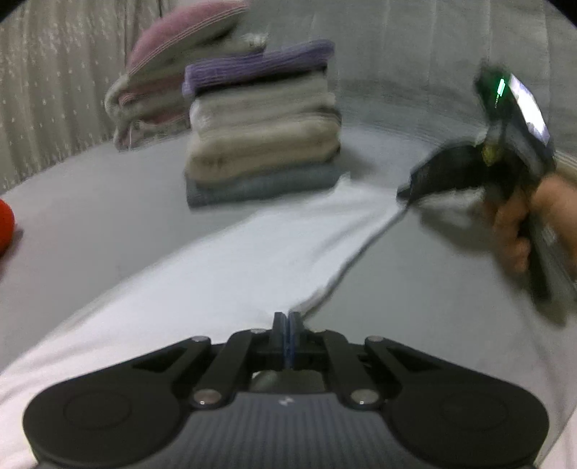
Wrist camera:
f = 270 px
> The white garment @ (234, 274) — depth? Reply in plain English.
About 208 mm.
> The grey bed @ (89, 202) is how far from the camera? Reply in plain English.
I'd say 373 mm.
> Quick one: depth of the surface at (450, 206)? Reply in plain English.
282 mm.
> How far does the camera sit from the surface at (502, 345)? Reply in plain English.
I'd say 129 mm.
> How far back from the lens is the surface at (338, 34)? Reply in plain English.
I'd say 574 mm.
